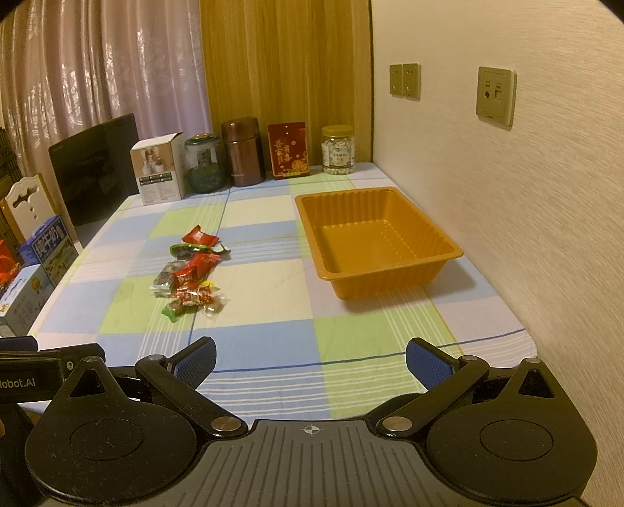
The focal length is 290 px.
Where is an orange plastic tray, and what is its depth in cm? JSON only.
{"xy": [371, 241], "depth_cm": 53.5}
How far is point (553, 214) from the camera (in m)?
0.264
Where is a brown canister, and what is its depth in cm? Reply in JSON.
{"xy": [241, 132], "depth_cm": 73.0}
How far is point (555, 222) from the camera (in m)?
0.264
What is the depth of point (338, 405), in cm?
28.6
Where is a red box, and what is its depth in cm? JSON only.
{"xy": [287, 138], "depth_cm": 75.7}
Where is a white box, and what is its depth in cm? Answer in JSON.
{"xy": [156, 157], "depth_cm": 69.1}
